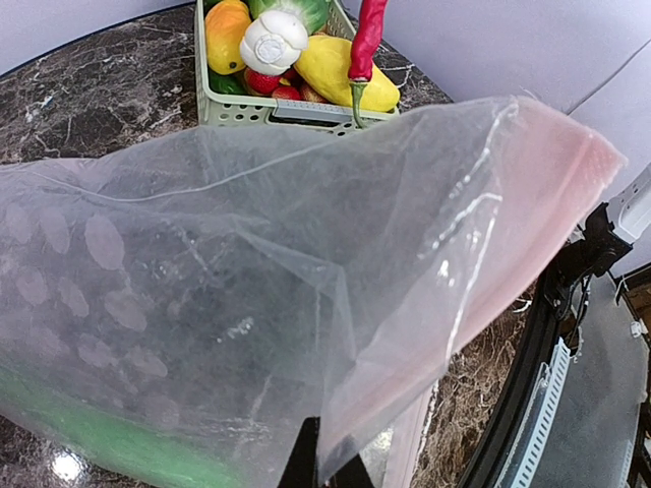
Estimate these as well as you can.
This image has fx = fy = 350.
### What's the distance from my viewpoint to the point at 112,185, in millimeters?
~275 millimeters.

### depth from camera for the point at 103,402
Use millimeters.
~199 millimeters.

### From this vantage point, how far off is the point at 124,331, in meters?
~0.238 meters.

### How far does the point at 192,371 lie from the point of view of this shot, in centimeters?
~23.4 centimeters.

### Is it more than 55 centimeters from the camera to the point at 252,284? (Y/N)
N.

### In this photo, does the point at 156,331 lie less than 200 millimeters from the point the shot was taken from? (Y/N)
N.

